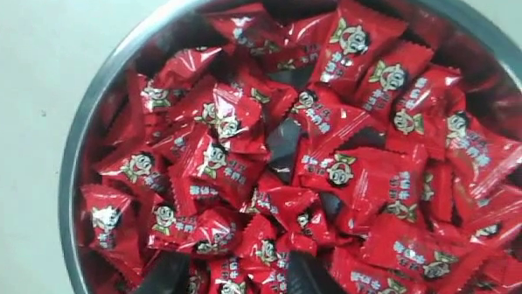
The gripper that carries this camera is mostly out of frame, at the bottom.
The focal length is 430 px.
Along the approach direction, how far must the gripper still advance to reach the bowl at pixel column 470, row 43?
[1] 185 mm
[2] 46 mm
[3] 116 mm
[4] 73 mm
[4]
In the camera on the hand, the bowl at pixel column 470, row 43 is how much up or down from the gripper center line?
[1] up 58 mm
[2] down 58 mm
[1]
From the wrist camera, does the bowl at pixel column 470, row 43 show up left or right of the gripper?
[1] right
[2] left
[1]
